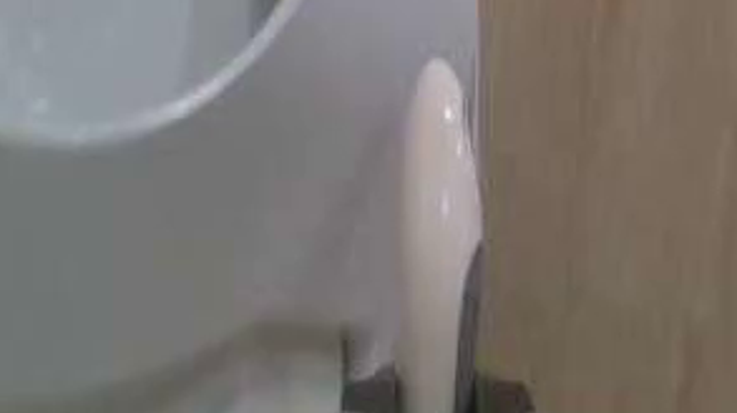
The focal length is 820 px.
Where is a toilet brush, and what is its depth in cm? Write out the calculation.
Location: (431, 265)
Endpoints: (399, 277), (480, 279)
Size in the image = sqrt((480 - 399)^2 + (279 - 277)^2) = 81 px
Real size: about 2.0 cm
Distance from the camera = focal length * real size / size in the image = 820 * 2.0 / 81 = 20.2 cm
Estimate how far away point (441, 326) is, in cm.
19.6
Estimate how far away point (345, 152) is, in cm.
31.1
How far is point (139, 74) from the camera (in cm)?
33.1
